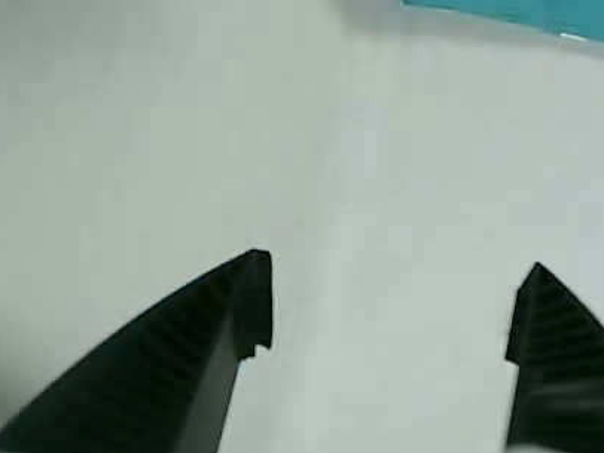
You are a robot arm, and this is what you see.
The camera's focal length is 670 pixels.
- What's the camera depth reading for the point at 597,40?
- Approx. 253 millimetres
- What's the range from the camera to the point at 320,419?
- Approx. 279 millimetres
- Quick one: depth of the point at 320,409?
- Approx. 278 millimetres
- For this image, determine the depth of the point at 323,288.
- Approx. 268 millimetres
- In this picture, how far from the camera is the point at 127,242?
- Approx. 256 millimetres
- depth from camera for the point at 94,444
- Approx. 86 millimetres
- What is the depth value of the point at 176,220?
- Approx. 256 millimetres
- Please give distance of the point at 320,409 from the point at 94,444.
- Approx. 200 millimetres
